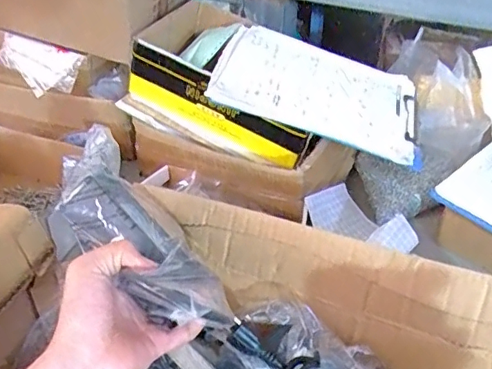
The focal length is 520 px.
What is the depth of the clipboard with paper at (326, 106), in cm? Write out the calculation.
Opposite edges: (219, 58), (415, 123)
Physical span ≈ 31.9 cm
Span in pixels = √((415 − 219)² + (123 − 58)²) = 206 px
Distance = focal length × physical span / span in pixels = 520 × 31.9 / 206 = 80.5 cm
